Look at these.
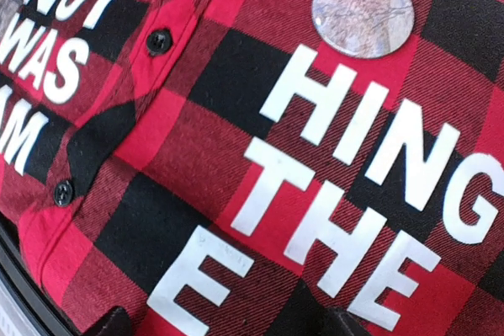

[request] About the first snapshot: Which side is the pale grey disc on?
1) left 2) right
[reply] 2
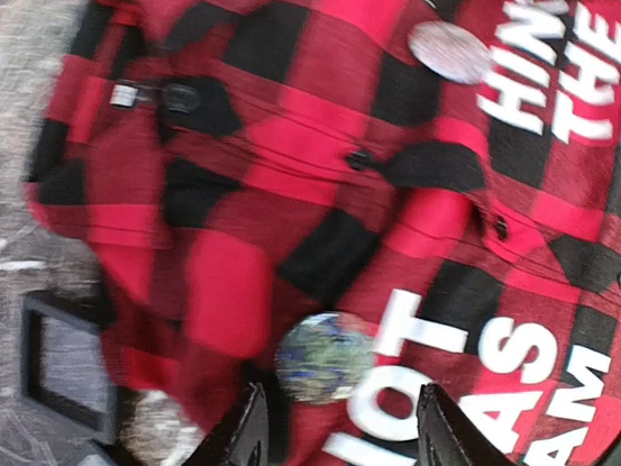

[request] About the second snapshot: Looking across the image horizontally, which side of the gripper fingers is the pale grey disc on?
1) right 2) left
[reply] 1
